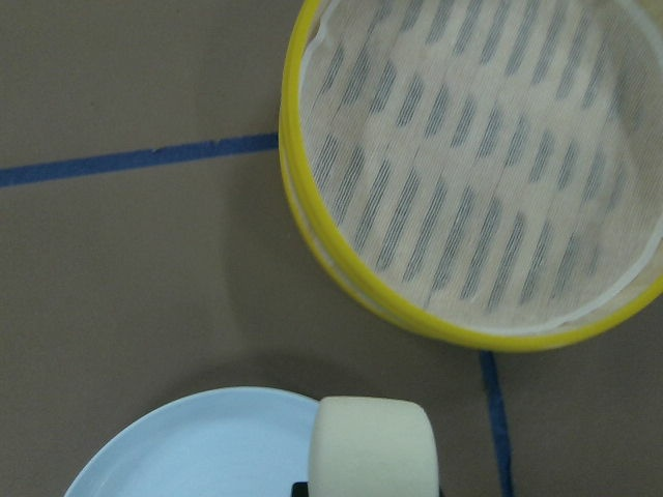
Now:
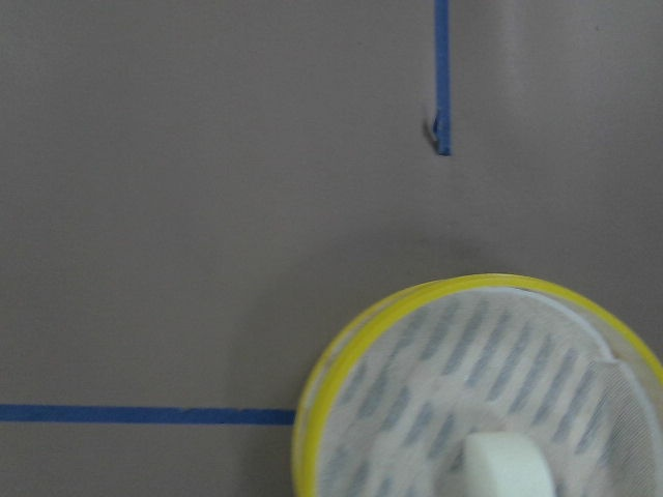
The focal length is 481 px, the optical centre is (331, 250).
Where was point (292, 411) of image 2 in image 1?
[273, 133]
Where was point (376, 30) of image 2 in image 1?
out of view
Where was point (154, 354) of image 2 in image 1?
[110, 97]
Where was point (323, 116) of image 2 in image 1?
out of view
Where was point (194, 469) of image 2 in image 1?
[180, 209]
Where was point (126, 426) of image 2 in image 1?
[96, 176]
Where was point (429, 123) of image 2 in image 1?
out of view
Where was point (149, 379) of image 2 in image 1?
[110, 124]
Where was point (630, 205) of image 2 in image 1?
out of view
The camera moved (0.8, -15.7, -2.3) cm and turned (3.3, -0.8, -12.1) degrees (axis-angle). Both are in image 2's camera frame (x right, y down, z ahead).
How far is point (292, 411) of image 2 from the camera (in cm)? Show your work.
Same point in image 1: (273, 133)
Lens distortion: small
With the camera's turn undone = (273, 133) rotated by (-3.3, 0.8, 12.1) degrees = (303, 153)
Shift in y = 153 − 411 = -258 px
Pixels from centre = 153 − 250 = -97 px
Depth = (focal length × move down − pixels from centre × move ahead) / shift = (481 × (-15.7) − (-97) × (-2.3)) / (-258) = (-7551.7 − 223.1) / (-258) = -7774.8 / (-258) = 30.1 cm
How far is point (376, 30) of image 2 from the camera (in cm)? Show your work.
Same point in image 1: out of view, so can't triangulate
Depth by eye ≈ 33.9 cm
